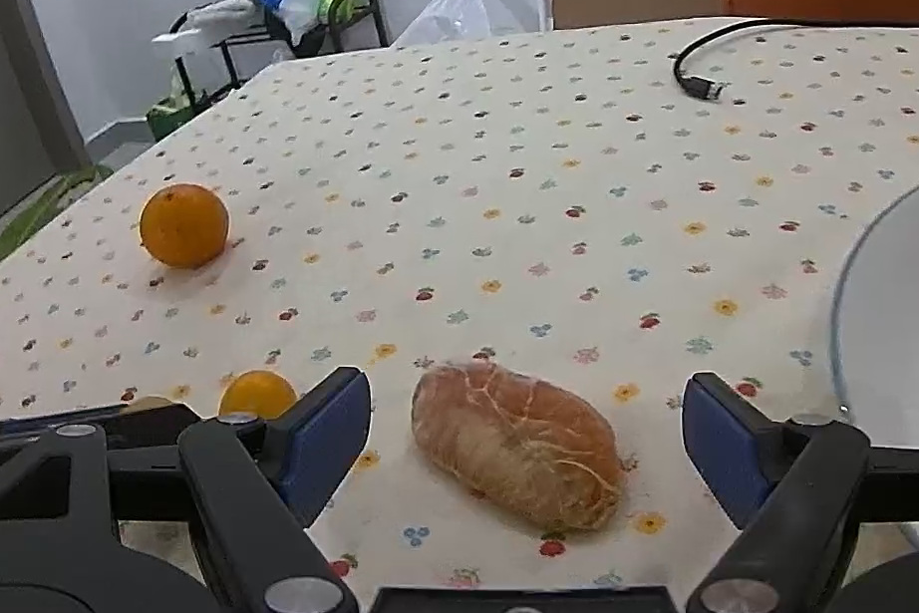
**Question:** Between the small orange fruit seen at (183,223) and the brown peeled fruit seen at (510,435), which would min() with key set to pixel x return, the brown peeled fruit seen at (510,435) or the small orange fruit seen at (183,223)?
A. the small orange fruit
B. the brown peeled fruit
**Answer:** A.

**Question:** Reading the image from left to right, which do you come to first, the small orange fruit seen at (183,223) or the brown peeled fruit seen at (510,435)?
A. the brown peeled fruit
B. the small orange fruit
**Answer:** B.

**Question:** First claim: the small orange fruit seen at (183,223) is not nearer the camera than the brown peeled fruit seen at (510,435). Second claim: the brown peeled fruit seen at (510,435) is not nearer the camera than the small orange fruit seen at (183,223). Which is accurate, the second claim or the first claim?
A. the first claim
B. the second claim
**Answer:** A.

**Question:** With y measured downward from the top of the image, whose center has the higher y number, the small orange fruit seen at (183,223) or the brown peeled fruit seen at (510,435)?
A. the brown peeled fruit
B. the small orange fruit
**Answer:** A.

